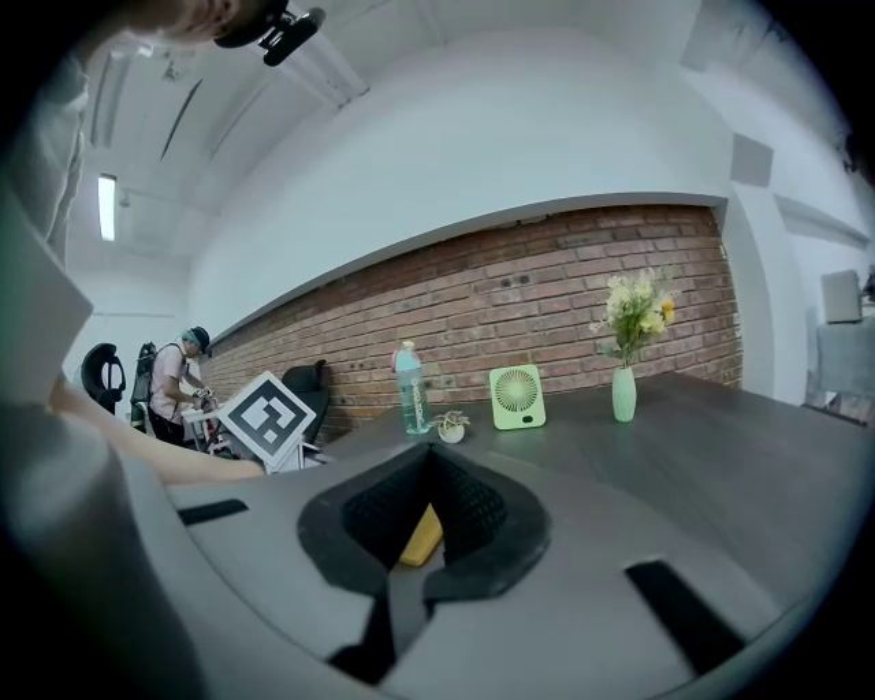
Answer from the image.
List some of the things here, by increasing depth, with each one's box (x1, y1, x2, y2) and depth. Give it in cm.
1. small white plant pot: [438, 425, 465, 444], 46.8 cm
2. green square fan: [489, 365, 546, 429], 51.6 cm
3. clear water bottle: [394, 340, 431, 435], 57.1 cm
4. black office chair: [282, 360, 329, 453], 91.3 cm

